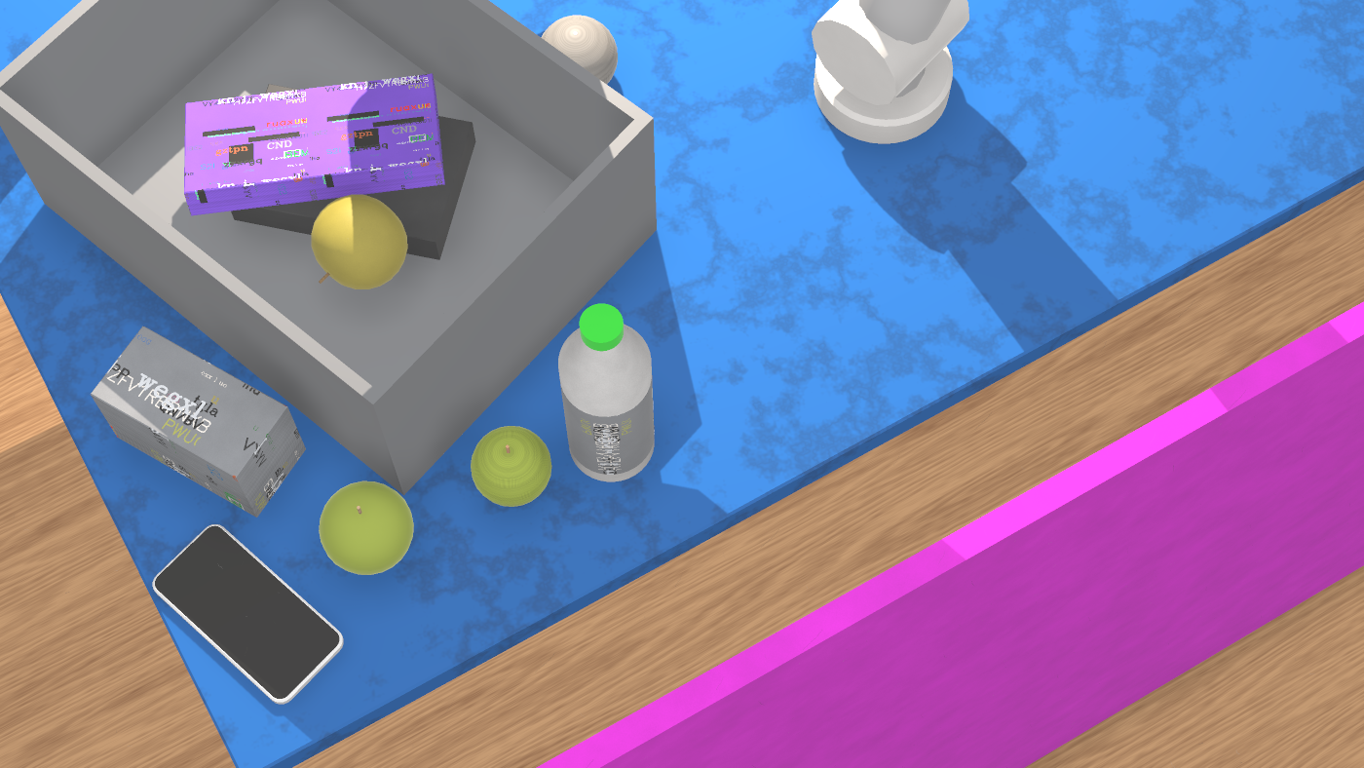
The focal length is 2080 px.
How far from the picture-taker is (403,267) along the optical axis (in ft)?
5.472

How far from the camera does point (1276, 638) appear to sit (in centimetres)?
234.5

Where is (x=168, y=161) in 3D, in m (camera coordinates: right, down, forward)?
(-0.422, -0.183, 1.710)

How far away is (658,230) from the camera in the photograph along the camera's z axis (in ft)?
5.527

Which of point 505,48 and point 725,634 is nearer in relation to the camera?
point 505,48

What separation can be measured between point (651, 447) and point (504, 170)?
0.921 ft

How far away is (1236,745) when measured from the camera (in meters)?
2.295

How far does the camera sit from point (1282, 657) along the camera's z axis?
2.336 meters

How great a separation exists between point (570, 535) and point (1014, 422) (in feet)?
3.297

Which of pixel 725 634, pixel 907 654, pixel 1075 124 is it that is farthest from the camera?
pixel 725 634

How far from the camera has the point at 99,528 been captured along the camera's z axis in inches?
94.69

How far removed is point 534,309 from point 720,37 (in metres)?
0.336

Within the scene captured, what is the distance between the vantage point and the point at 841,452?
1604 millimetres

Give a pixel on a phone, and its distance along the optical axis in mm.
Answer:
(248,613), 1542 mm

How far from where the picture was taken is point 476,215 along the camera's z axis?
1687 millimetres

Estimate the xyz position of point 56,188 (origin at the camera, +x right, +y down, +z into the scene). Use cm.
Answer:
(-48.6, -15.2, 161.8)

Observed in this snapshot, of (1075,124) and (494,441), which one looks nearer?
(494,441)

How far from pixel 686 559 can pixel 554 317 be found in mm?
816
